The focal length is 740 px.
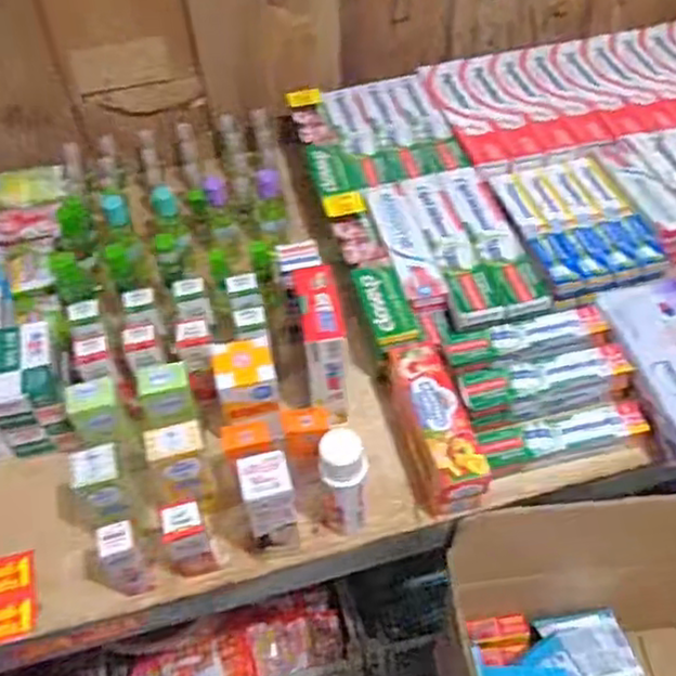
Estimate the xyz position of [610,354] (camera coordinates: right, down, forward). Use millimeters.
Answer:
(264, 16, 722)

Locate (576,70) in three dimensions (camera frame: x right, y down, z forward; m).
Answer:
(0.323, -0.361, 1.012)

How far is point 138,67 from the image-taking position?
98.4 centimetres

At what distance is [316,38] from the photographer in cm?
99.9

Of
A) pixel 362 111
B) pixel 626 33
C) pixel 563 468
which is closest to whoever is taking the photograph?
pixel 563 468

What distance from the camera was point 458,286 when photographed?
2.538ft

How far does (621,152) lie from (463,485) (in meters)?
0.50

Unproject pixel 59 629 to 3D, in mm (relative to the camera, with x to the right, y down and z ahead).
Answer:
(-243, 254, 639)

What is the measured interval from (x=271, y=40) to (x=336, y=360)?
0.53 m

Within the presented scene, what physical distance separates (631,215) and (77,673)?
97.1 centimetres

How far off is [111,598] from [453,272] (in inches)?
18.09

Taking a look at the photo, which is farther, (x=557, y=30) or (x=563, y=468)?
(x=557, y=30)

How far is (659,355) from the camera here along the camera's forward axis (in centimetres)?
71.1

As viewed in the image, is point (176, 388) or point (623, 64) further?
point (623, 64)

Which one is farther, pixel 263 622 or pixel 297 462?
pixel 263 622

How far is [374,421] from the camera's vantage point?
75.1cm

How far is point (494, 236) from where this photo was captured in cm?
81.2

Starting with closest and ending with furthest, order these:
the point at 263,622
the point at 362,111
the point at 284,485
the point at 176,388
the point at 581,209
the point at 284,485 → the point at 176,388 → the point at 581,209 → the point at 362,111 → the point at 263,622

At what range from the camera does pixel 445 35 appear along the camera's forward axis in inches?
41.64

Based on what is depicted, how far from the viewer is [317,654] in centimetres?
117.0

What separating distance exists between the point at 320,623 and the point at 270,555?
594mm

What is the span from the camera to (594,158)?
90.6 cm

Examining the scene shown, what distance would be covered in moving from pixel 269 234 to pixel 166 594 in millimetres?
415
